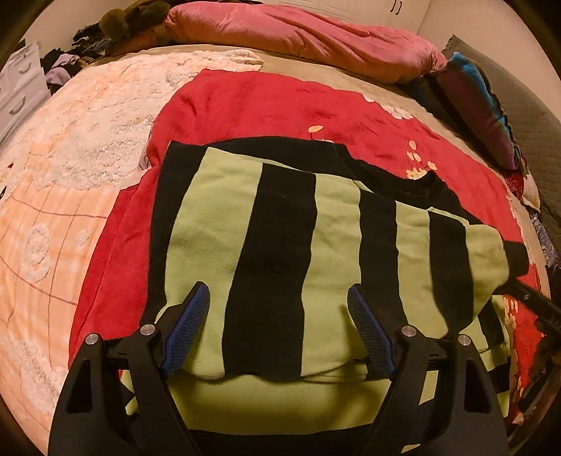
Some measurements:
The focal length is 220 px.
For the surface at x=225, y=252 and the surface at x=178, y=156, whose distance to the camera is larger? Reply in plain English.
Comparing the surface at x=178, y=156 and the surface at x=225, y=252, the more distant object is the surface at x=178, y=156.

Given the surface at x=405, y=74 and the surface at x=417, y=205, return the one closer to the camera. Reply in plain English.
Between the surface at x=405, y=74 and the surface at x=417, y=205, the one more in the foreground is the surface at x=417, y=205.

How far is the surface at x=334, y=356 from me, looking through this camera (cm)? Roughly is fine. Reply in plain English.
The distance from the camera to the surface at x=334, y=356 is 11 cm.

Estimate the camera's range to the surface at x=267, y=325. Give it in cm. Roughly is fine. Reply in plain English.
Relative to the camera, the surface at x=267, y=325 sits at a depth of 11 cm.

